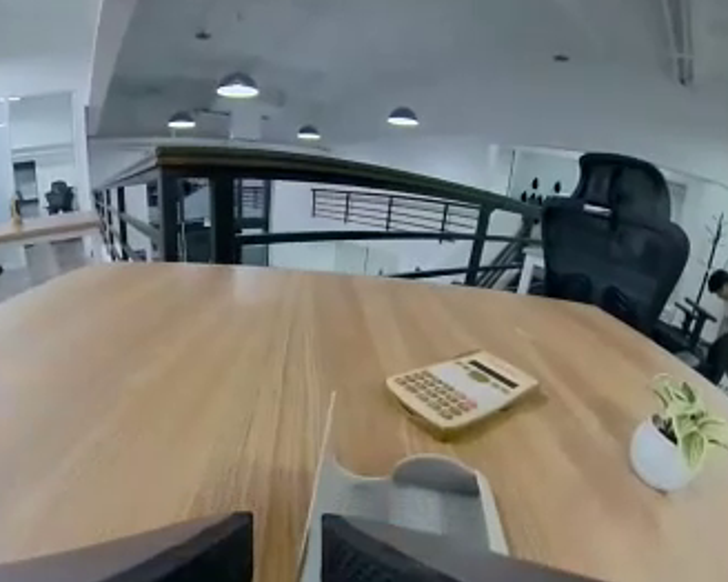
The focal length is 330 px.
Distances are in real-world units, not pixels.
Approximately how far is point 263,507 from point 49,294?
529 mm

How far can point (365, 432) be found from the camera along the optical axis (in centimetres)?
22.8

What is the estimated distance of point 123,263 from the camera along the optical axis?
618 millimetres

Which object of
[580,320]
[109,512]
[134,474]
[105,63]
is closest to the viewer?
[109,512]

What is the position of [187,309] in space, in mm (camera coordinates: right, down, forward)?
(-233, 20, 404)

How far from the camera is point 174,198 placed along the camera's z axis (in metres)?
0.73

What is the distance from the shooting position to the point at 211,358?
29.3 centimetres

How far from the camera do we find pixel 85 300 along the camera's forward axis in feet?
1.27

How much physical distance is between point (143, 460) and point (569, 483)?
0.29 metres

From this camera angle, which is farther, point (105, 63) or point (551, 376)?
point (105, 63)

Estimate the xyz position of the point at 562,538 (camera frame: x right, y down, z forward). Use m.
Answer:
(0.126, 0.138, 0.157)

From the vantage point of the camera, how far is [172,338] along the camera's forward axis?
31.8 cm

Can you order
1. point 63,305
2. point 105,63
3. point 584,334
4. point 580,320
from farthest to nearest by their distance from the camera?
point 105,63 → point 580,320 → point 584,334 → point 63,305

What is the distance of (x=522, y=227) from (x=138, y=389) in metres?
5.95

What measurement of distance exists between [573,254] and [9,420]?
133.9 cm

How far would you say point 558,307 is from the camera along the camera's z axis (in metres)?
0.70

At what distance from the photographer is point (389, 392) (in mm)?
286

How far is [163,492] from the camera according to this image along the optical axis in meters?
0.14

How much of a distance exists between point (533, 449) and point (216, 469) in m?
0.23

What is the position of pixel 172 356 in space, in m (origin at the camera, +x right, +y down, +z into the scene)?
(-0.185, 0.060, 0.283)

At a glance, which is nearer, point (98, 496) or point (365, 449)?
point (98, 496)

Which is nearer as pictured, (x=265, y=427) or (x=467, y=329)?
(x=265, y=427)

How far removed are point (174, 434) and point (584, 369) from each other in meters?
0.47
